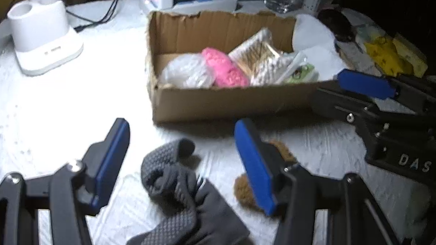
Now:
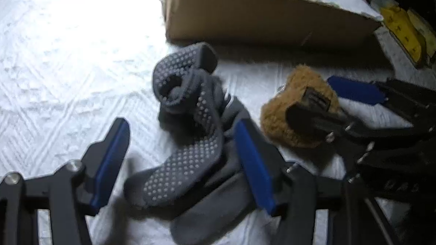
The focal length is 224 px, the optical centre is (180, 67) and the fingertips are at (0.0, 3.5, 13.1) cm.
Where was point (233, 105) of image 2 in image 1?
[205, 188]
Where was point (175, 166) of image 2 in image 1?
[163, 231]
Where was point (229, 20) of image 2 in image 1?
[204, 108]
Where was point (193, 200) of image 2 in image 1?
out of view
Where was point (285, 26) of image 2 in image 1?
[257, 104]
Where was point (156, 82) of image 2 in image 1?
[143, 176]
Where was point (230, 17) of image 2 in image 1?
[205, 106]
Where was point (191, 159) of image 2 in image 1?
[173, 227]
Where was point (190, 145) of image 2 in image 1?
[173, 215]
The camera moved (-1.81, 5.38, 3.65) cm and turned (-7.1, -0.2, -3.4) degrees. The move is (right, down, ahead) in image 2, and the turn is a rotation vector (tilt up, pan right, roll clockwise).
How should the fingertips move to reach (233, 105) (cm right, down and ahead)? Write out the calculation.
In image 1: (205, 188)
Lens distortion: too large to triangulate
Depth by eye ≈ 13.5 cm
Right of the camera ≈ 3.3 cm
Down from the camera ≈ 2.4 cm
From the fingertips = (right, down, depth) - fingertips = (3.3, 2.4, 13.5) - (0.0, 3.5, 13.1) = (3.3, -1.1, 0.4) cm
Would closing now pinch that exact spot? maybe
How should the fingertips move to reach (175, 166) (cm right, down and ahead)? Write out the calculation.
In image 1: (163, 231)
Lens distortion: too large to triangulate
Depth by eye ≈ 11.7 cm
Right of the camera ≈ -0.3 cm
Down from the camera ≈ 5.6 cm
From the fingertips = (right, down, depth) - fingertips = (-0.3, 5.6, 11.7) - (0.0, 3.5, 13.1) = (-0.3, 2.1, -1.4) cm
Would closing now pinch that exact spot? maybe
